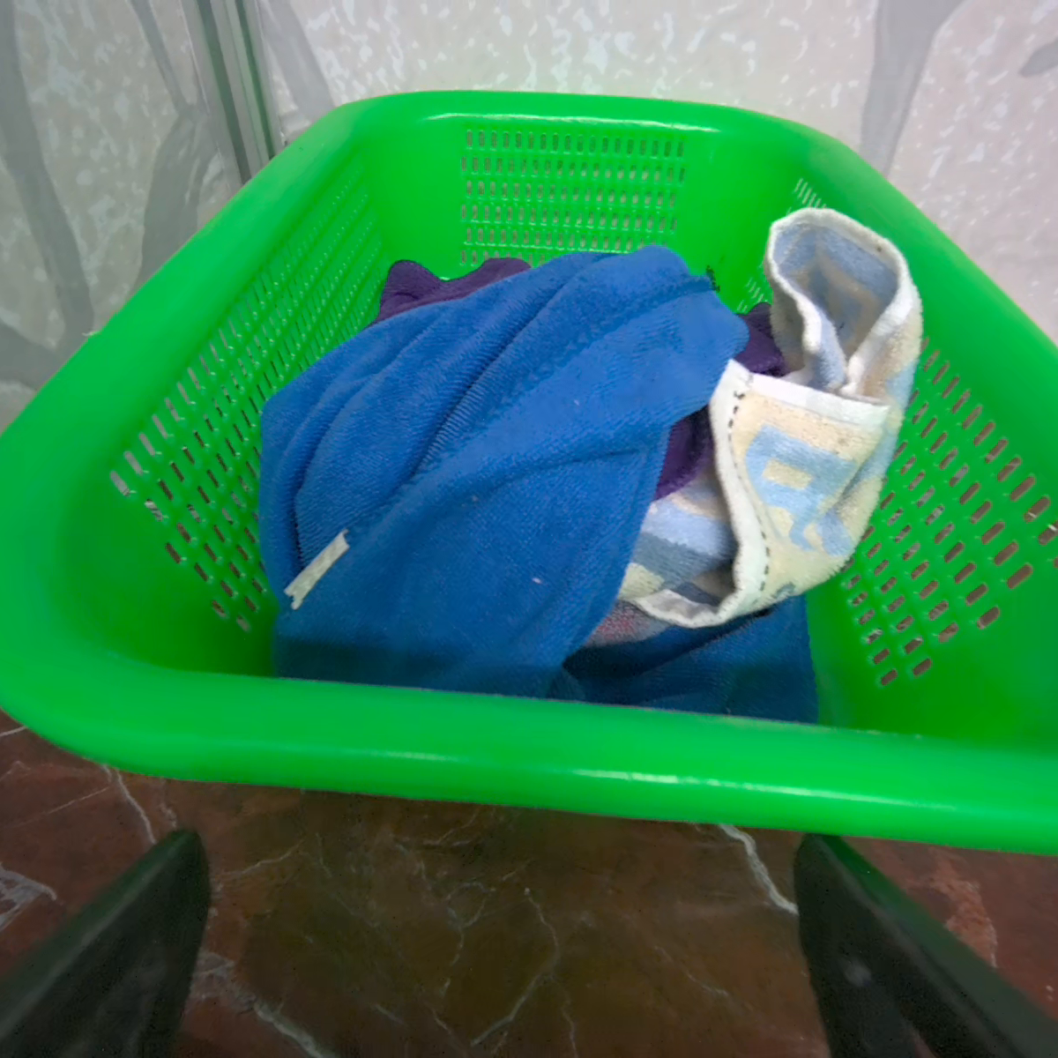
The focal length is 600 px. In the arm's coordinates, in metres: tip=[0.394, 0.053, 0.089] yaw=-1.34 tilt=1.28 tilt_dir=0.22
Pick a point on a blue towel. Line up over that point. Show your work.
Blue towel: at (465, 446)
Where the gripper would land: (489, 991)
Error right in the picture ≈ -0.007 m
Error up in the picture ≈ 0.087 m
Picture right, in the arm's axes = (cos(yaw), sin(yaw)) = (cos(-1.34), sin(-1.34)) = (0.229, -0.973)
Picture up, in the arm's axes = (-sin(yaw), cos(yaw)) = (0.973, 0.229)
Move = error right × picture right + error up × picture up = -0.007 × (0.229, -0.973) + 0.087 × (0.973, 0.229) = (0.083, 0.027) m
New position = tip + move = (0.394, 0.053) + (0.083, 0.027) = (0.477, 0.080) m
Distance to move = √(0.083² + 0.027²) = 0.087 m
Already lined up (within 0.02 m)? 0.087 ≥ 0.02, so no
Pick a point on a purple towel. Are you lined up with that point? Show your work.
Purple towel: at (407, 273)
Where the gripper would land: (489, 991)
Error right in the picture ≈ -0.046 m
Error up in the picture ≈ 0.293 m
Picture right, in the arm's axes = (cos(yaw), sin(yaw)) = (cos(-1.34), sin(-1.34)) = (0.229, -0.973)
Picture up, in the arm's axes = (-sin(yaw), cos(yaw)) = (0.973, 0.229)
Move = error right × picture right + error up × picture up = -0.046 × (0.229, -0.973) + 0.293 × (0.973, 0.229) = (0.275, 0.112) m
New position = tip + move = (0.394, 0.053) + (0.275, 0.112) = (0.669, 0.165) m
Distance to move = √(0.275² + 0.112²) = 0.297 m
Lined up (within 0.02 m)? 0.297 ≥ 0.02, so no
